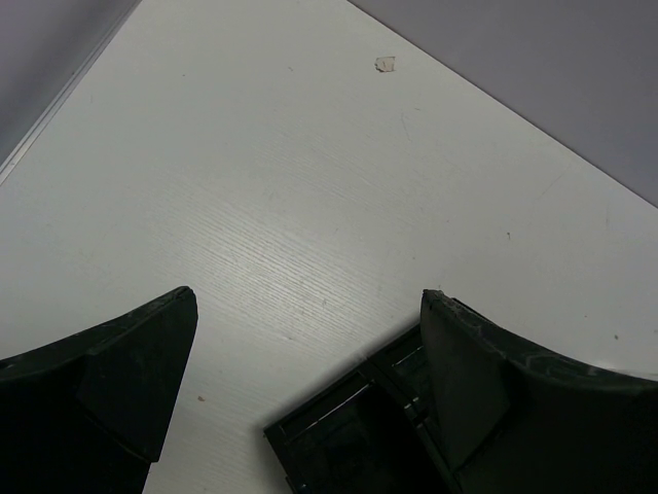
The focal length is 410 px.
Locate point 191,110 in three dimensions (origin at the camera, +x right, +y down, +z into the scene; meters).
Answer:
(-0.137, -0.149, 0.426)

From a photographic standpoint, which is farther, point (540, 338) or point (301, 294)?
point (540, 338)

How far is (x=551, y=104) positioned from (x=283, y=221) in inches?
15.11

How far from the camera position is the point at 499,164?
1.729 ft

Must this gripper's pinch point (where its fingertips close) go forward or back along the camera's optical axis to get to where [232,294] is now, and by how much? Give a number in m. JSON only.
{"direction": "forward", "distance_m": 0.256}

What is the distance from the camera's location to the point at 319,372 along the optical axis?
416 mm

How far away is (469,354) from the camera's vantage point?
0.099 metres

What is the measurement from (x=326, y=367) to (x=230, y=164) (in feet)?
0.776

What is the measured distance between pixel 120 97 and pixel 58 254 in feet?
0.556

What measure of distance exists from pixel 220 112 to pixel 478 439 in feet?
1.372

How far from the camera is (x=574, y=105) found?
1.659 ft

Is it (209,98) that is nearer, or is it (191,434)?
(191,434)

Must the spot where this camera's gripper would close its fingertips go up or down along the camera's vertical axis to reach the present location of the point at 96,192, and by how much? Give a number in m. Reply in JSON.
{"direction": "up", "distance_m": 0.073}

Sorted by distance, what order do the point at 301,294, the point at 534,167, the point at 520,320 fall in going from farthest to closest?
1. the point at 534,167
2. the point at 520,320
3. the point at 301,294

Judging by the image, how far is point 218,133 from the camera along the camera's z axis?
430mm

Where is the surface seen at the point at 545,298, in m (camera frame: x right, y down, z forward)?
(0.286, 0.061, 0.512)

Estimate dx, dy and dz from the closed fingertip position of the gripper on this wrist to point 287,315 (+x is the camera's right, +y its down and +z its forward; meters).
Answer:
(-0.030, 0.050, 0.268)

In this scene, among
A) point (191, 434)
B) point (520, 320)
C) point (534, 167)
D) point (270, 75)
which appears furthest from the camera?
point (534, 167)

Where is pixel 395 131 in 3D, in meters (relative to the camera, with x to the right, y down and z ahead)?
(0.090, -0.146, 0.492)

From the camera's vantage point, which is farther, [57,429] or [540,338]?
[540,338]

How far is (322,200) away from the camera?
17.71 inches

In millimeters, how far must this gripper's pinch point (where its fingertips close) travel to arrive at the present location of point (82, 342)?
76

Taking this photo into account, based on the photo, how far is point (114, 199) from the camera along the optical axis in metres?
0.390

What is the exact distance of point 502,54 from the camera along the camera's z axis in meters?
0.484

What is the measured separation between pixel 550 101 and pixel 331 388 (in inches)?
17.72

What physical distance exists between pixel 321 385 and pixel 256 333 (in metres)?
0.086

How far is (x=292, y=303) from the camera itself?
42.1cm
